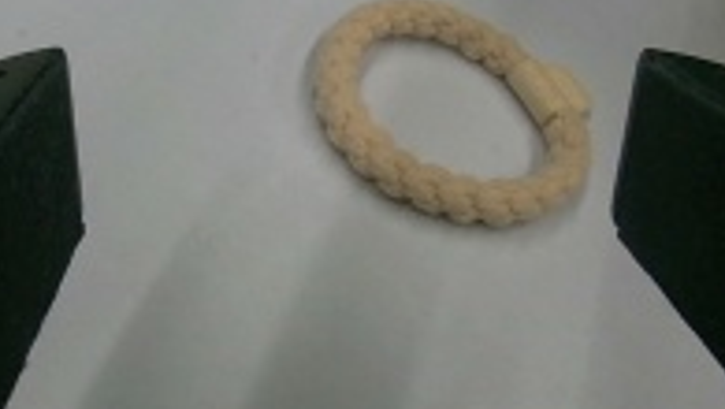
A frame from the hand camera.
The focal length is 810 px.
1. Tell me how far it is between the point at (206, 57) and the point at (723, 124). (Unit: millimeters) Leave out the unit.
103
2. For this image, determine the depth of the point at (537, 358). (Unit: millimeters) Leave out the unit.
147
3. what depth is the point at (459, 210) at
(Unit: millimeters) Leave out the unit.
155
